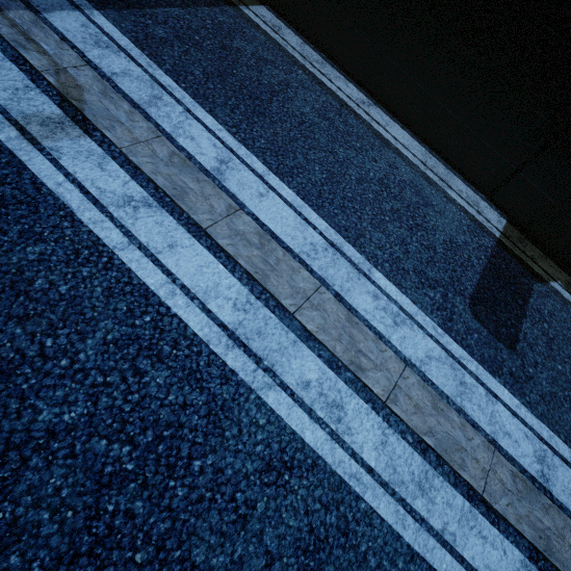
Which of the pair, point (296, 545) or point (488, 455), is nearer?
point (296, 545)

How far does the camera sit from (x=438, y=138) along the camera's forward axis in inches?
249

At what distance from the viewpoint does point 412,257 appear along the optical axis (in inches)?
179

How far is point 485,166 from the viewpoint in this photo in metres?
6.08

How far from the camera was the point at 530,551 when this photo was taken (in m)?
2.94

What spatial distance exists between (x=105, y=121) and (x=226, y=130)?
1394 mm

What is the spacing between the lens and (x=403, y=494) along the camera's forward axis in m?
2.77

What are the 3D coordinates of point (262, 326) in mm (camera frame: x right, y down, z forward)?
(-213, 392, 3141)

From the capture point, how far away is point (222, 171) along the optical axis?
4056 mm

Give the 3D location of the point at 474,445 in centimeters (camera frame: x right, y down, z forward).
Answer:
(194, 165, 327)

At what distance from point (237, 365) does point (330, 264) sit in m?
1.68

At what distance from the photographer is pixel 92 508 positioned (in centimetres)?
203

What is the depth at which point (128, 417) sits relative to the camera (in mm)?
2355

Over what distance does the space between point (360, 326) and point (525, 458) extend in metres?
2.33

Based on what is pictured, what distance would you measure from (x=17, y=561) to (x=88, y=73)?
4.61 meters

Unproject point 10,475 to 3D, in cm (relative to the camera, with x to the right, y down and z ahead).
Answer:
(-165, 115, 198)

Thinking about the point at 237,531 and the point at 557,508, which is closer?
the point at 237,531

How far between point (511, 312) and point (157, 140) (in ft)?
17.0

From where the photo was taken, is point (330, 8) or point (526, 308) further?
point (330, 8)

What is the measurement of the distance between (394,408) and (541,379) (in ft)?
8.28

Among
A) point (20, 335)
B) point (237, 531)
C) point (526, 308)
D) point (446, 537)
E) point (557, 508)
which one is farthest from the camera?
point (526, 308)

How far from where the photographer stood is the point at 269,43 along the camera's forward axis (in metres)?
6.20

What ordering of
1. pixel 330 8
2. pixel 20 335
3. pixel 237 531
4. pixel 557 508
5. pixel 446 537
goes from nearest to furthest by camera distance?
pixel 237 531, pixel 20 335, pixel 446 537, pixel 557 508, pixel 330 8
